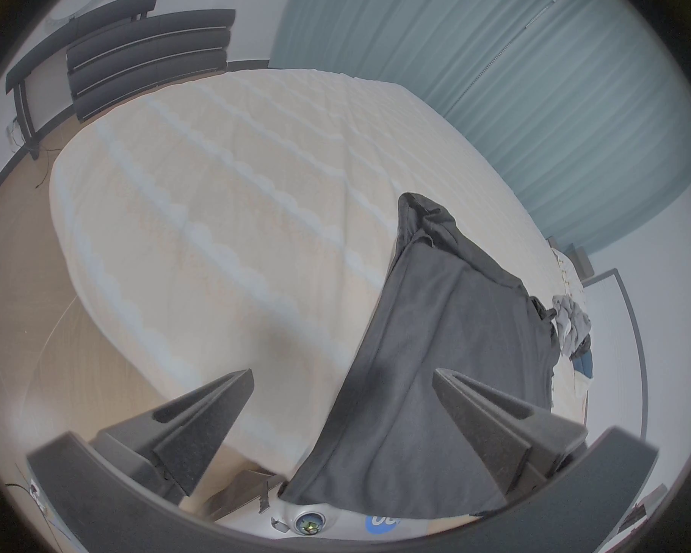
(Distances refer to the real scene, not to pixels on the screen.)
Between the spot at pixel (x=461, y=369) and the spot at pixel (x=323, y=279), the distance is seventeen centimetres.
The spot at pixel (x=441, y=117) is more remote from the camera than the spot at pixel (x=276, y=118) by sixty-five centimetres.
Along the camera's viewing axis, the spot at pixel (x=192, y=286) is eleven centimetres out.
In this image, the depth of the spot at pixel (x=295, y=455) is roughly ten centimetres.
